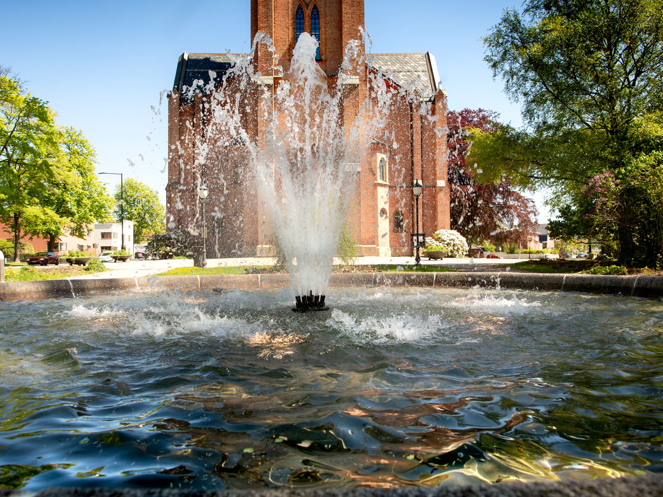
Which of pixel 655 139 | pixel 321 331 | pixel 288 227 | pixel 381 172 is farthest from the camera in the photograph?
pixel 381 172

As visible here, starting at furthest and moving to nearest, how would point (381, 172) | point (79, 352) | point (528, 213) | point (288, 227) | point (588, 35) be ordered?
point (528, 213), point (381, 172), point (588, 35), point (288, 227), point (79, 352)

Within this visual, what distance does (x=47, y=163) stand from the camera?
1267 inches

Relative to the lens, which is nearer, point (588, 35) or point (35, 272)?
point (35, 272)

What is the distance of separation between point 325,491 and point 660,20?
21.6 m

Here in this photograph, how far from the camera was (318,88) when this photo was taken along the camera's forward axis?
2605cm

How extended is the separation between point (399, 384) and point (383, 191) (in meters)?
27.0

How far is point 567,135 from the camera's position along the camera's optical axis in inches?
727

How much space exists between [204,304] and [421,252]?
21.5 metres

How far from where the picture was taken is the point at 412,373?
3.82 m

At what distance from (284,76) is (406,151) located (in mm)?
11203

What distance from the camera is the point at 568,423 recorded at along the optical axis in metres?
2.68

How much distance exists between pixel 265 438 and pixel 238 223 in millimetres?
29287

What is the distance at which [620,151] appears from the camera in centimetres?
1450

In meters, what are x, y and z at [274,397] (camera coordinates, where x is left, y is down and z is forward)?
(0.44, 1.14, 3.20)

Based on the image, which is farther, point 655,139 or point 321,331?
point 655,139

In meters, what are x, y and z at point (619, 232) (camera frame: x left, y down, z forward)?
(-8.58, -0.49, 12.77)

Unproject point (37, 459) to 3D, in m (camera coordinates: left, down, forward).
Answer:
(1.58, 1.13, 2.20)

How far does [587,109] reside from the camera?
711 inches

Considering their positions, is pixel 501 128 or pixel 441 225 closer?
pixel 501 128

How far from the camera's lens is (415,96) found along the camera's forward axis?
33970mm

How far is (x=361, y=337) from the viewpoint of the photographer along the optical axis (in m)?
5.26

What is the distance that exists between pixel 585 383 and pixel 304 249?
5112mm
